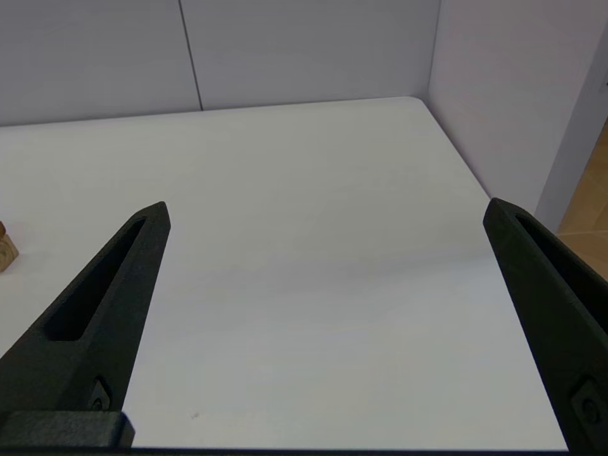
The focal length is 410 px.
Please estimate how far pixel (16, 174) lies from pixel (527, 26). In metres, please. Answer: 0.647 m
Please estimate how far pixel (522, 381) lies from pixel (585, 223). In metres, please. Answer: 1.909 m
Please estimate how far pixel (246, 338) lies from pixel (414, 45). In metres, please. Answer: 0.552 m
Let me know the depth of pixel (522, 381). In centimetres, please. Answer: Somewhere near 28.1 cm.
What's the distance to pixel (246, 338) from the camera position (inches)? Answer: 12.6 in or so.
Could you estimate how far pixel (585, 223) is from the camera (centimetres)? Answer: Its depth is about 184.4 cm.
